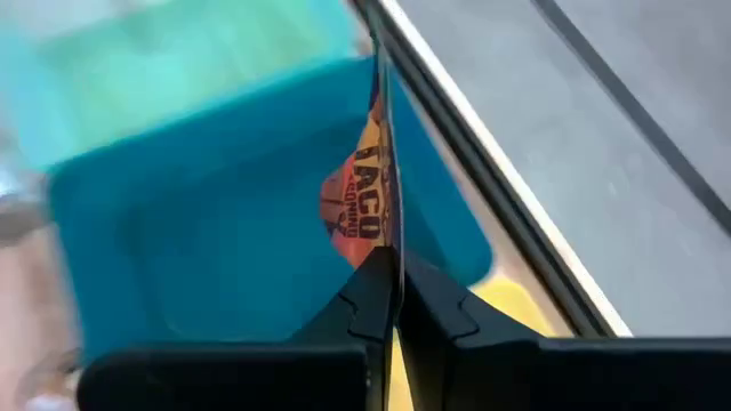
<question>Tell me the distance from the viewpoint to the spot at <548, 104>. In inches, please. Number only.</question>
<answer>52.6</answer>
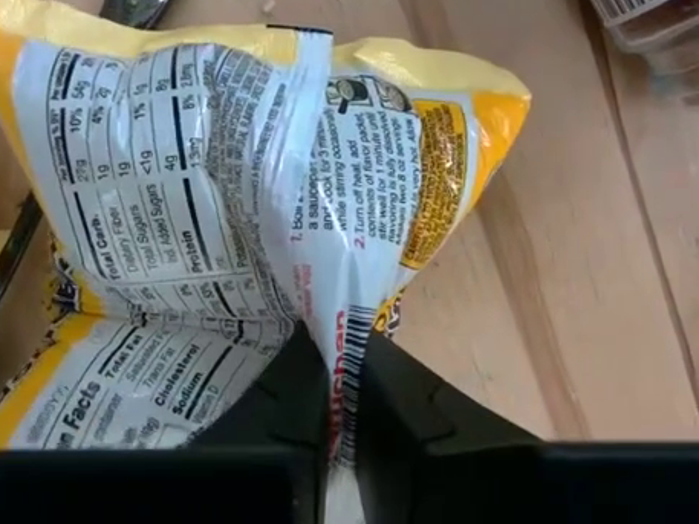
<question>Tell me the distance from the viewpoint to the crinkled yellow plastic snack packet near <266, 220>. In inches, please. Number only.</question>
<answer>3.5</answer>
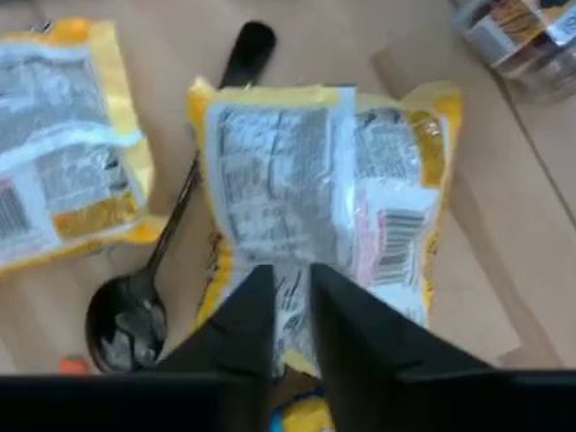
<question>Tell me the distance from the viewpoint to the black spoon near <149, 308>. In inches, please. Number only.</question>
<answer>8.4</answer>
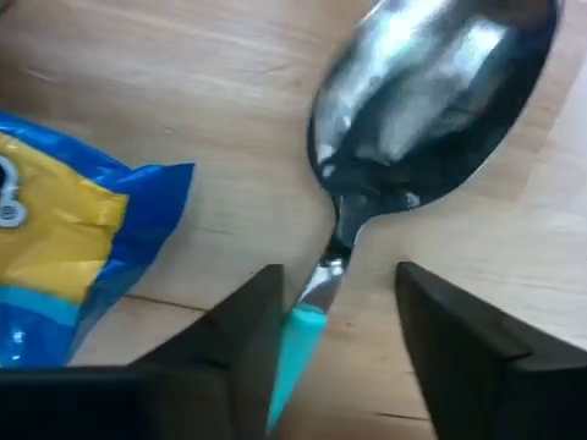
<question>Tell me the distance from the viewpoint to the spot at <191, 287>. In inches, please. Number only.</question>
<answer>4.4</answer>
